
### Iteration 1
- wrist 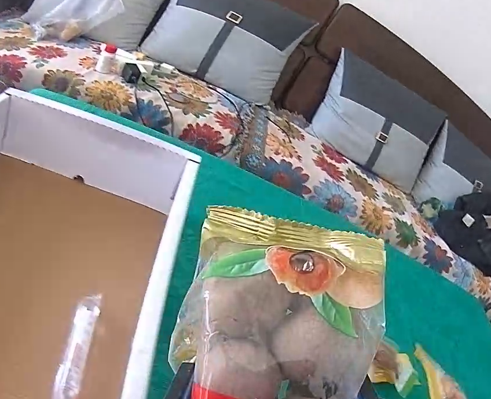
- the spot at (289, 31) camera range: 53 inches.
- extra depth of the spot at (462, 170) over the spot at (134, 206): 39 inches.
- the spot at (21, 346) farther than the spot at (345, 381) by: 8 inches.

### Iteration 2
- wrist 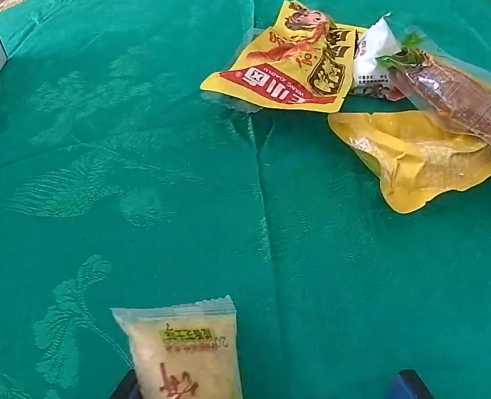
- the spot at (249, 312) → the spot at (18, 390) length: 4 inches.
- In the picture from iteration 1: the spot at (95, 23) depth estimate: 46 inches.
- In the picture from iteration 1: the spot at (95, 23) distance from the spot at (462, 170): 68 inches.
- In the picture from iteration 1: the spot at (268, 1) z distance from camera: 51 inches.
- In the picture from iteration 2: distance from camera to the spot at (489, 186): 7 inches.
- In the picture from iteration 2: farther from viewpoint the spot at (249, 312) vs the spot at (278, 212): The spot at (278, 212).
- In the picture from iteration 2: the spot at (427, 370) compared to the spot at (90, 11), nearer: The spot at (427, 370).
